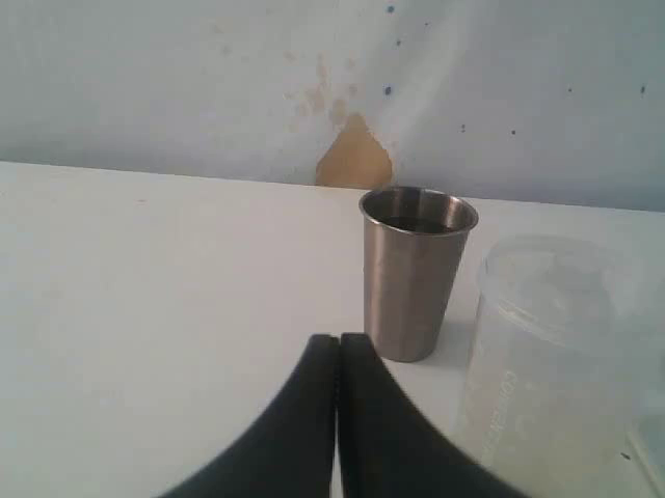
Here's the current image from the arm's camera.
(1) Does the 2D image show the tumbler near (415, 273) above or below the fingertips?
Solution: Above.
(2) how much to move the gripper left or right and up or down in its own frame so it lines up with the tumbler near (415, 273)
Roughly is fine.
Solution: 6 cm to the right, 9 cm down.
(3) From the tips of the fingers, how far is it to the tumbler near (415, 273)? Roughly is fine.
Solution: Approximately 25 cm.
